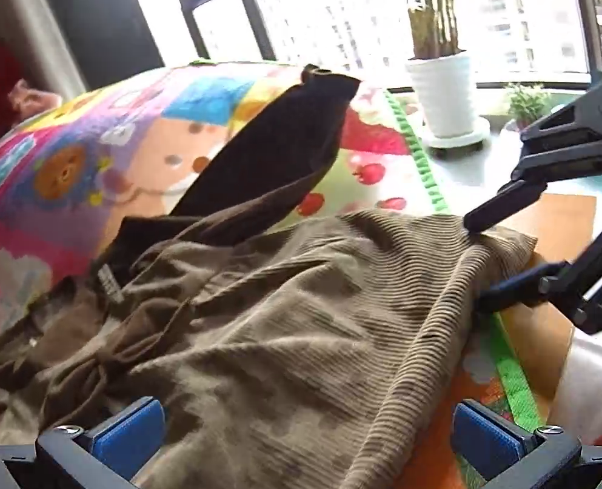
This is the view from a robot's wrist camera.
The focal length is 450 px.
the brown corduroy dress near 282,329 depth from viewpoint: 24.8 centimetres
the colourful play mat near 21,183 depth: 53.0 centimetres
